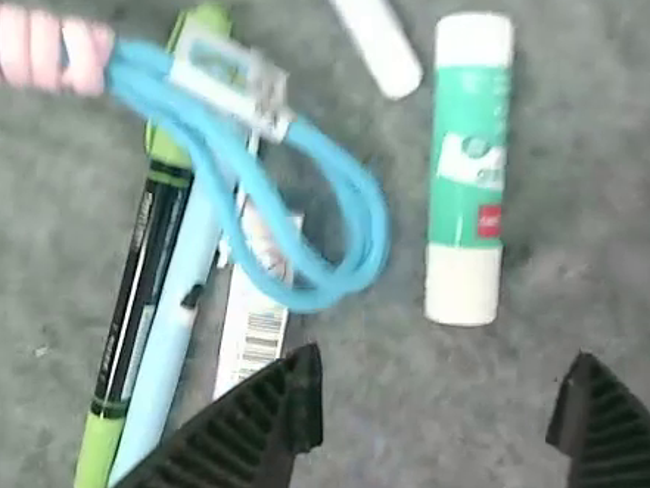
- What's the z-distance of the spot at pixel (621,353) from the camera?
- 0.198 meters
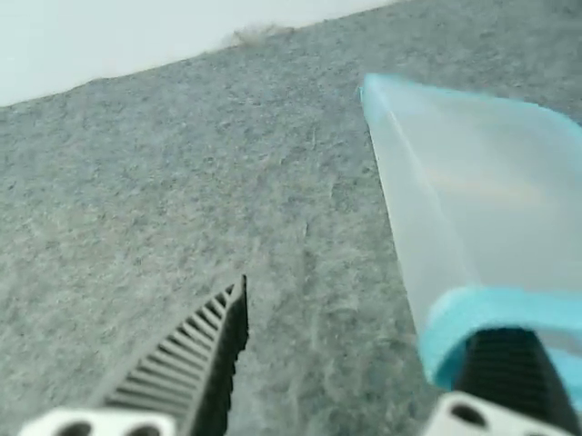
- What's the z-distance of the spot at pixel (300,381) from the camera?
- 0.176 meters
